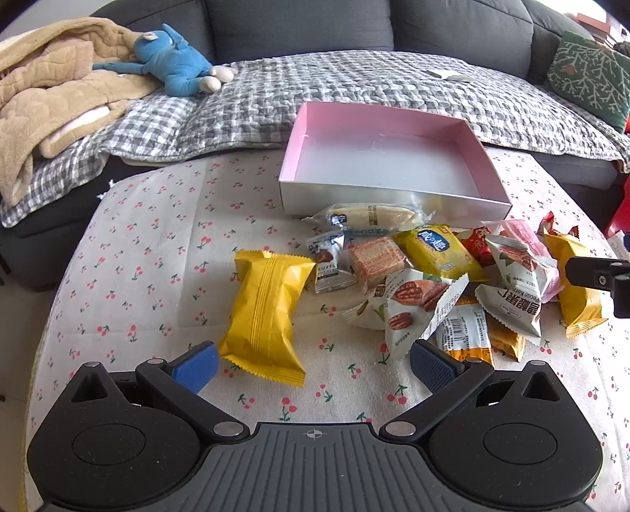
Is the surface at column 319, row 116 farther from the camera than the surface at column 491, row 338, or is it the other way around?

the surface at column 319, row 116

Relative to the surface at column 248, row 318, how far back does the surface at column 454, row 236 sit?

7.9cm

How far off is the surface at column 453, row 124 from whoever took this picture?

37.8cm

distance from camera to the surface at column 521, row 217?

31.6cm

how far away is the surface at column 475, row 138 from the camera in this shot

34.2cm

